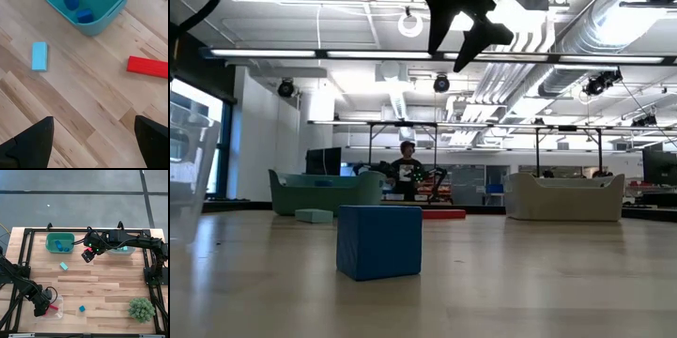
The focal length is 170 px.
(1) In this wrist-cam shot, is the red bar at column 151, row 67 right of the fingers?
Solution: yes
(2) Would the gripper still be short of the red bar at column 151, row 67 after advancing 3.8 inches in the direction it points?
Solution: yes
